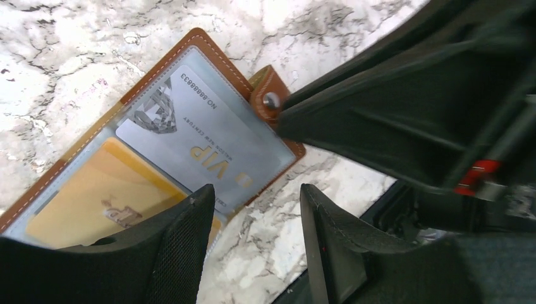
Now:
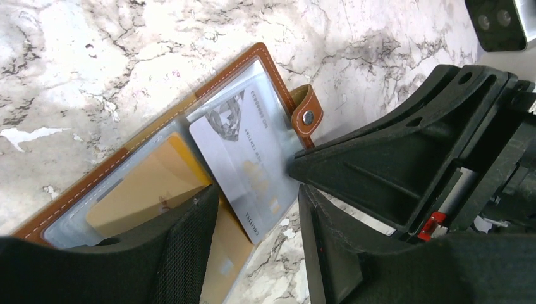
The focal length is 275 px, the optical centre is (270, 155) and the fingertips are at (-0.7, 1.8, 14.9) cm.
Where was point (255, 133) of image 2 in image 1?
[198, 118]
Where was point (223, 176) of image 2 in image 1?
[170, 166]
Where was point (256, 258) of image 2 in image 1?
[224, 242]
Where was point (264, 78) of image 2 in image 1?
[204, 65]
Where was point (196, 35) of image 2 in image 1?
[116, 42]
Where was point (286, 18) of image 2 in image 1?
[213, 8]
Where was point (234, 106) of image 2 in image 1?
[161, 98]
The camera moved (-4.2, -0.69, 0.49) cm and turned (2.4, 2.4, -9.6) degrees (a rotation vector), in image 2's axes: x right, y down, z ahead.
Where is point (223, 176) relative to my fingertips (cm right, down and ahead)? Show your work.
Match in image 1: (170, 166)
Lens distortion: small
With the camera's turn undone = (170, 166) rotated by (-2.4, -2.4, 9.6) degrees = (155, 160)
Disparity in x = 155 − 223 = -68 px
Pixels from centre = 155 − 270 = -115 px
Depth = (focal length × move right − pixels from centre × move ahead) / disparity = (275 × (-4.2) − (-115) × 0.49) / (-68) = (-1155 − (-56.35)) / (-68) = -1098.65 / (-68) = 16.2 cm
Right of the camera = (x − centre x) × depth / focal length = (223 − 270) × 16.2 / 275 = -2.8 cm
Down from the camera = (y − centre y) × depth / focal length = (176 − 155) × 16.2 / 275 = 1.2 cm
Offset = (right, down, depth) − fingertips = (-2.8, 1.2, 16.2) − (-0.7, 1.8, 14.9) = (-2.1, -0.6, 1.3) cm
Would closing now pinch that exact spot? maybe
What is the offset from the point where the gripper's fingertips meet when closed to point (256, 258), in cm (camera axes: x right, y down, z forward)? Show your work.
Match in image 1: (224, 242)
Lens distortion: small
With the camera's turn undone = (224, 242) rotated by (-2.4, -2.4, 9.6) degrees = (196, 246)
Disparity in x = 196 − 256 = -60 px
Pixels from centre = 196 − 270 = -74 px
Depth = (focal length × move right − pixels from centre × move ahead) / disparity = (275 × (-4.2) − (-74) × 0.49) / (-60) = (-1155 − (-36.26)) / (-60) = -1118.74 / (-60) = 18.6 cm
Right of the camera = (x − centre x) × depth / focal length = (256 − 270) × 18.6 / 275 = -0.9 cm
Down from the camera = (y − centre y) × depth / focal length = (258 − 155) × 18.6 / 275 = 7.0 cm
Offset = (right, down, depth) − fingertips = (-0.9, 7.0, 18.6) − (-0.7, 1.8, 14.9) = (-0.2, 5.2, 3.7) cm
Would closing now pinch that exact spot? no
